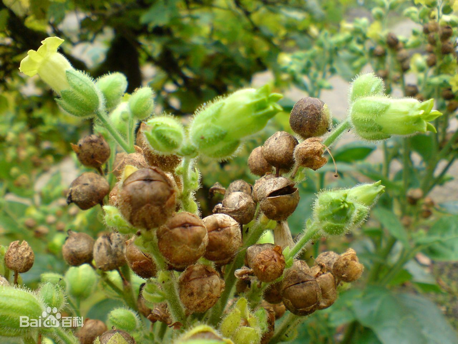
Q1. Is the brown seed capsule at (147, 198) in front of the spot at pixel (242, 206), as seen from the camera? Answer yes or no.
A1. yes

Q2. From the hairy flower bud at (232, 120), how far is the brown seed capsule at (147, 198)?
A2. 2.1 centimeters

Q3. How far off is the green flower bud at (391, 116) from whoever took this picture?
A3. 11.0 centimeters

Q4. How far does the camera sit from the hairy flower bud at (232, 120)?
A4. 9.7 centimeters

Q5. What's the distance from my viewpoint to the spot at pixel (200, 273)?
A5. 10.3 centimeters

Q6. What's the camera's distance to the spot at pixel (248, 99)?
A6. 9.5 centimeters

